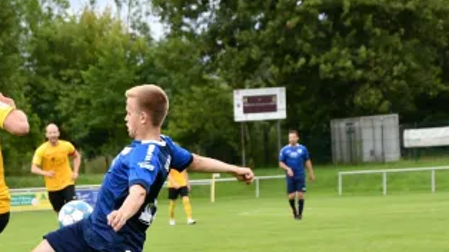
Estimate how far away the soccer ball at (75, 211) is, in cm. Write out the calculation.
Opposite edges: (57, 220), (91, 205)
True size ≈ 35.2 cm
Size in the image = sqrt((91 - 57)^2 + (220 - 205)^2) = 37 px
Focal length ≈ 1040 px
Distance = focal length * true size / size in the image = 1040 * 35.2 / 37 = 989.4 cm
